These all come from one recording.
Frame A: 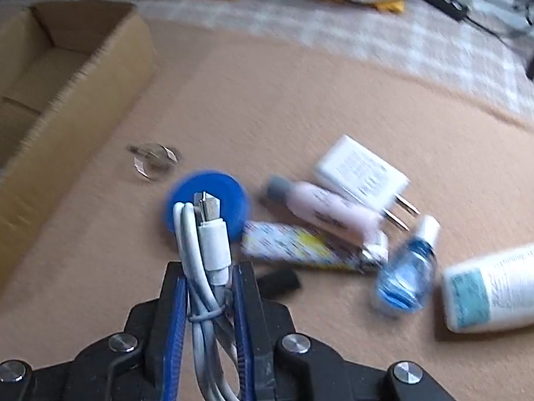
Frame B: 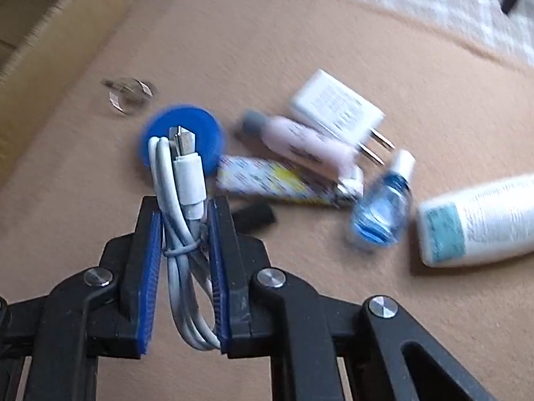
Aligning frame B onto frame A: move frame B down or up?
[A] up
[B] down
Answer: [B]
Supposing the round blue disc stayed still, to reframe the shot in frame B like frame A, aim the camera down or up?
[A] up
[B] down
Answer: [A]
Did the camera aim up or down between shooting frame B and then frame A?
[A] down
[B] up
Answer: [B]
